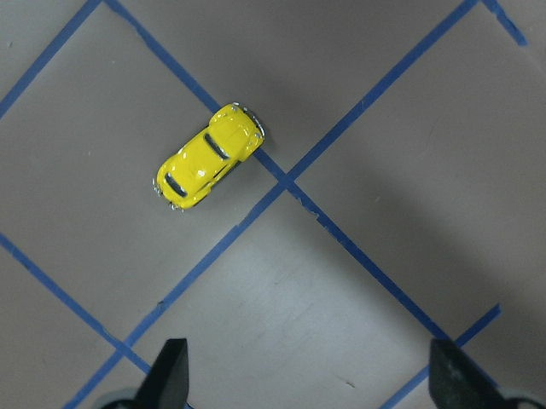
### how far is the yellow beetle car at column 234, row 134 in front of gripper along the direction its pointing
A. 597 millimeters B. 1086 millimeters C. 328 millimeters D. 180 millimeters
D. 180 millimeters

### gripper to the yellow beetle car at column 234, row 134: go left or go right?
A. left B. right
A. left

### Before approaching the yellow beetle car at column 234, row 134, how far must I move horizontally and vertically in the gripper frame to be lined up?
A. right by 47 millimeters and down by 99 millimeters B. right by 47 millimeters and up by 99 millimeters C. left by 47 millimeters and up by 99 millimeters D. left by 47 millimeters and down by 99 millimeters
C. left by 47 millimeters and up by 99 millimeters

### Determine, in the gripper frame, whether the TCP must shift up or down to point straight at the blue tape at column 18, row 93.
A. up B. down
A. up

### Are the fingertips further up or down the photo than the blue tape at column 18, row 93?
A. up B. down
B. down

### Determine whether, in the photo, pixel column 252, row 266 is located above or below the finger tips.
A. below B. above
B. above

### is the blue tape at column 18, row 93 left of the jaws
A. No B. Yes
B. Yes

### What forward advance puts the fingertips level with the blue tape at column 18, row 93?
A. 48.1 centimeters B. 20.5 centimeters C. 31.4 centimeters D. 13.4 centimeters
B. 20.5 centimeters

